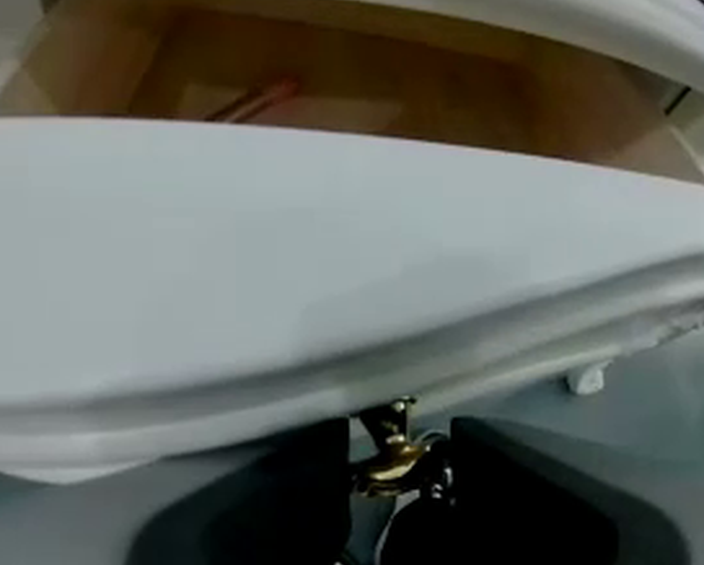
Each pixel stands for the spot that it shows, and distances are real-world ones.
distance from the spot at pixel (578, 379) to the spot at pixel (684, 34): 34.1 inches
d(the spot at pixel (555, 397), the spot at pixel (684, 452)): 18.6 inches
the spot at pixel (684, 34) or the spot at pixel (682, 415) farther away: the spot at pixel (682, 415)
